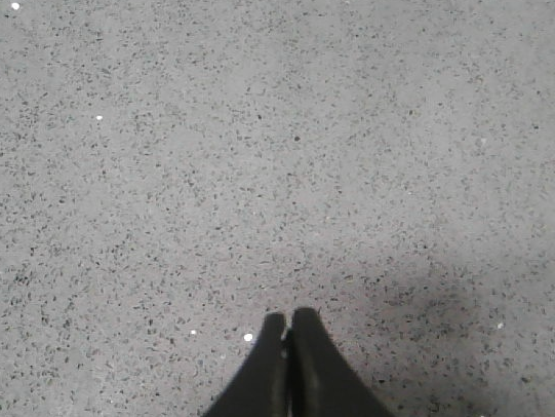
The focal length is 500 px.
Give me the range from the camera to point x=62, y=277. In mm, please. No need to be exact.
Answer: Somewhere near 270 millimetres.
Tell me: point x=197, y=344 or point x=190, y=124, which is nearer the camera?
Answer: The nearer one is point x=197, y=344.
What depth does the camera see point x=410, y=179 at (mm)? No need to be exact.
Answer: Around 297 millimetres.
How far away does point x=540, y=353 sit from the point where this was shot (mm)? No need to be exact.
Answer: Close to 261 millimetres.
